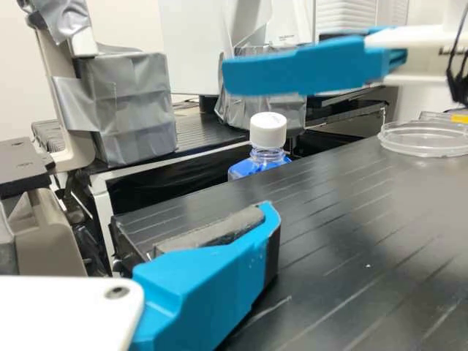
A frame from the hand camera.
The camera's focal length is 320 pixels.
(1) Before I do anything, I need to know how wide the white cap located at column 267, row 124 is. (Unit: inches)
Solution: 1.5 inches.
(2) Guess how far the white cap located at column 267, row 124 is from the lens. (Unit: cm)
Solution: 33.7 centimetres.
